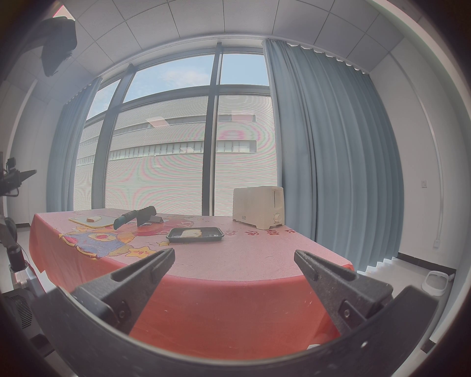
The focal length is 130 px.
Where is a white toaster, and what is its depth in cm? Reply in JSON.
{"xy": [258, 207], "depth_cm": 47.5}
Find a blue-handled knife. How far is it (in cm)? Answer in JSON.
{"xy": [128, 219], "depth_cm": 32.5}
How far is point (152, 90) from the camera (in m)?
1.212
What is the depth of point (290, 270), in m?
0.182
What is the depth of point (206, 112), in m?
1.157
